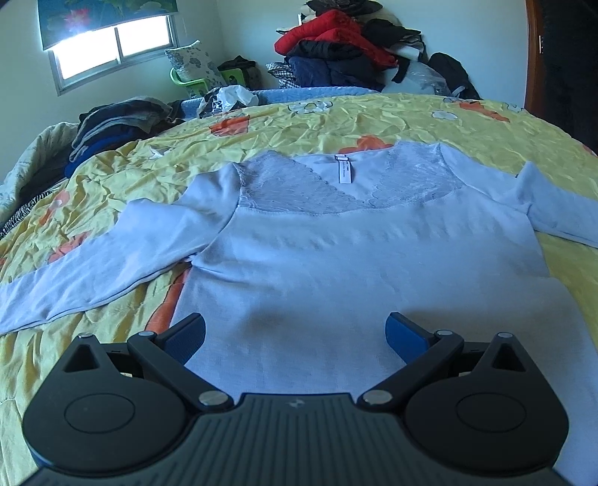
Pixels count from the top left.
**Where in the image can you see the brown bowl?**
This image doesn't seem to have a brown bowl in it.

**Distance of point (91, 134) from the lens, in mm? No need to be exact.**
It's about 524 mm away.

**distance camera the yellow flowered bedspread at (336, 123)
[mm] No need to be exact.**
About 452 mm from the camera.

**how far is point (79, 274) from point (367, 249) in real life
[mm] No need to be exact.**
Approximately 283 mm.

